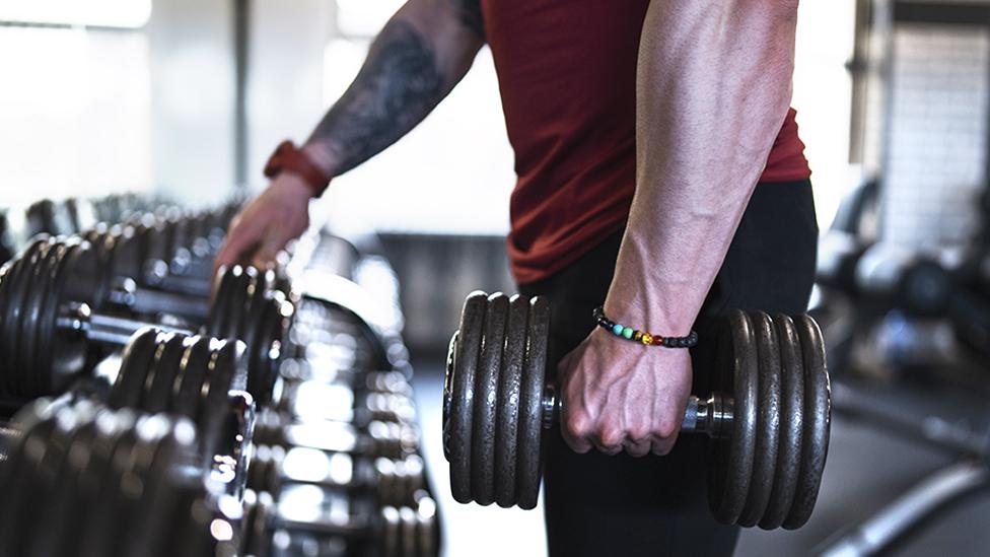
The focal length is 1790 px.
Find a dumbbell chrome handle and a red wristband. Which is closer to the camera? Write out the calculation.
Dumbbell chrome handle: at (693, 415), depth ~ 131.7 cm
Red wristband: at (297, 166), depth ~ 172.7 cm
Depths: 131.7 < 172.7
Closer: dumbbell chrome handle
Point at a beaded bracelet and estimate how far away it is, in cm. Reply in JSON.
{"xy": [642, 334], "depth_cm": 129.4}
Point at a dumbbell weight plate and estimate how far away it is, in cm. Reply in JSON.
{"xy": [743, 423], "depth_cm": 131.5}
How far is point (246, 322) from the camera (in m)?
1.656
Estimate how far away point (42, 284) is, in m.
1.631
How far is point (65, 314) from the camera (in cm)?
164.7
